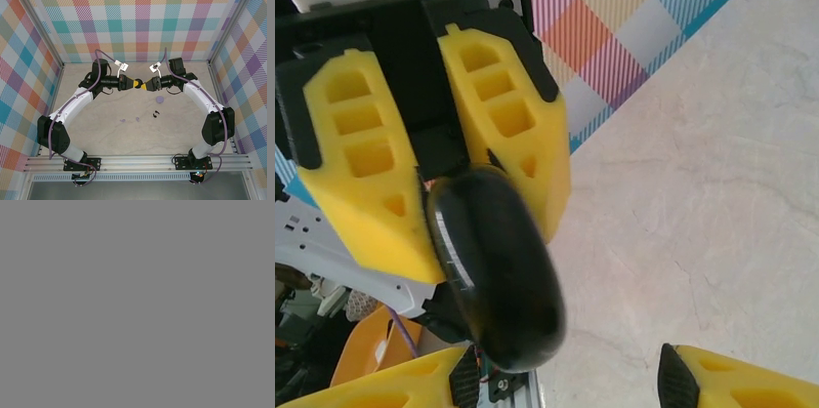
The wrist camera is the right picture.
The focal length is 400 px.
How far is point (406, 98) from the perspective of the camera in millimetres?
142

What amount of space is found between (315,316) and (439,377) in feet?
13.77

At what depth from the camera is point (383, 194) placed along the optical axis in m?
0.09

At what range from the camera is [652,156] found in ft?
1.82

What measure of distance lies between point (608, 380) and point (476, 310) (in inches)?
15.19

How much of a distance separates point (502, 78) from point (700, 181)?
1.325ft

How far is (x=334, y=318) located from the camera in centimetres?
307.7

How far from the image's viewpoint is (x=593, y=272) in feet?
1.72

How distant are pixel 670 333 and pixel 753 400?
350mm

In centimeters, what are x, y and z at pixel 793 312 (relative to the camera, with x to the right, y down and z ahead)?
(20.2, 8.8, 31.7)

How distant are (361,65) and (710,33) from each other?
619mm

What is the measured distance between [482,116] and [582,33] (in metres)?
0.63

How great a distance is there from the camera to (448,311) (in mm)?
518

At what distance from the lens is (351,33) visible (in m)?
0.12

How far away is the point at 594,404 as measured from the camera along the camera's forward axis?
41.5cm

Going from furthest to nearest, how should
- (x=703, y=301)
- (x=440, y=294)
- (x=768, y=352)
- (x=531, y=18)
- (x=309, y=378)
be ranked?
(x=309, y=378), (x=440, y=294), (x=703, y=301), (x=768, y=352), (x=531, y=18)

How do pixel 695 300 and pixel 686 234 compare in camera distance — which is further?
pixel 686 234

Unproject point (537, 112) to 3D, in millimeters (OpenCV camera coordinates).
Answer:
(-3, -24, 106)

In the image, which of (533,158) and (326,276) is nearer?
(533,158)

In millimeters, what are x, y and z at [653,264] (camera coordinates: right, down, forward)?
(122, 70, 454)

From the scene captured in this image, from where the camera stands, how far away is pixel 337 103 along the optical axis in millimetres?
102

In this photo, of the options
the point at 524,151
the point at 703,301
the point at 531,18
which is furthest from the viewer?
the point at 703,301

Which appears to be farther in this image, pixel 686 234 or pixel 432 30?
pixel 686 234
